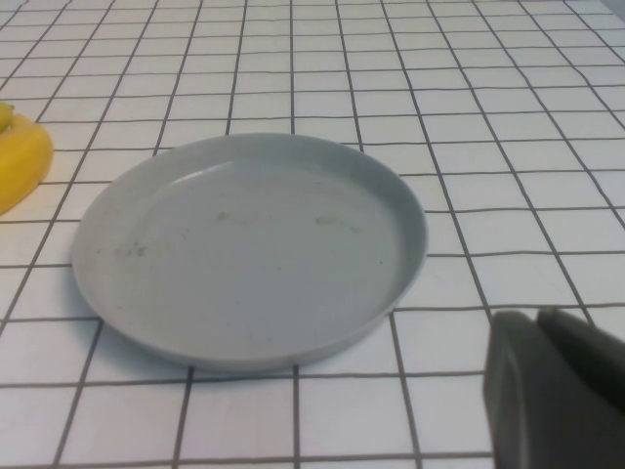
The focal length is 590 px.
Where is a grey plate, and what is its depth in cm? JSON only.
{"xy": [249, 245], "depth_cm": 34.3}
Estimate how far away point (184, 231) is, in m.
0.352
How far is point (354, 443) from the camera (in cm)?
25.1
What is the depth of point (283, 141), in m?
0.404
